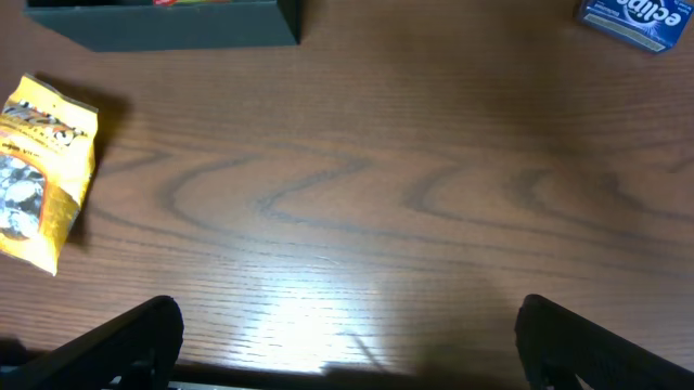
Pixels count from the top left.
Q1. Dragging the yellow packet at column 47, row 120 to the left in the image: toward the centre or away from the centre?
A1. away from the centre

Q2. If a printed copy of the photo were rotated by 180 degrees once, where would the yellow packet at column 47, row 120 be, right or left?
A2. right

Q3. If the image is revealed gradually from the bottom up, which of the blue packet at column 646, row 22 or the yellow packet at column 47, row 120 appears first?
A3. the yellow packet

